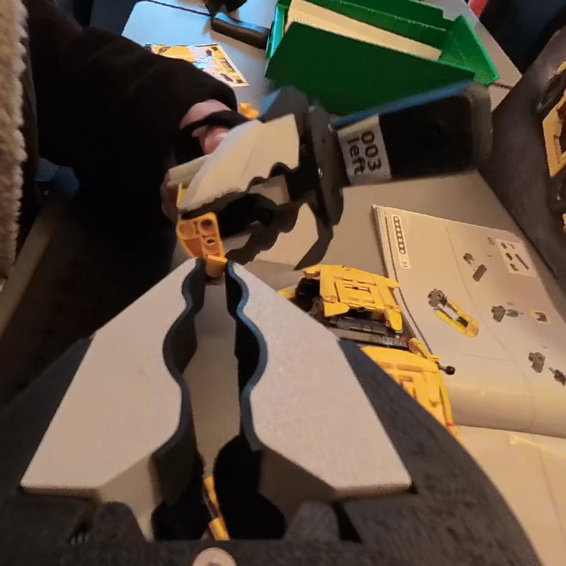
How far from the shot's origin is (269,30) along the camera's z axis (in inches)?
26.55

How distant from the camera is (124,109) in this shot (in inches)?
11.68

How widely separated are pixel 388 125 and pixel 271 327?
18.9cm

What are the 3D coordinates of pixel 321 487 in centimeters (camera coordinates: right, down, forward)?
(0.5, 3.4, 6.4)

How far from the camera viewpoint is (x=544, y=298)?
1.582 feet

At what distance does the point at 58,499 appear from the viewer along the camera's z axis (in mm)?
55

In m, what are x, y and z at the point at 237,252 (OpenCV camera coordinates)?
(-0.022, -0.012, 0.164)

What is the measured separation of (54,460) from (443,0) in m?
1.34

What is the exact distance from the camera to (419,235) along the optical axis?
0.48m

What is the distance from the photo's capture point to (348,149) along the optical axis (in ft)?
0.89

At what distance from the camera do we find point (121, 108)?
297mm

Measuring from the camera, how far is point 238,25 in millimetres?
659

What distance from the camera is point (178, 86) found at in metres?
0.30

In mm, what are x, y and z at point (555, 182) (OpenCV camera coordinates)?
(308, -116, 528)

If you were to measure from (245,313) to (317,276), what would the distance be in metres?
0.26
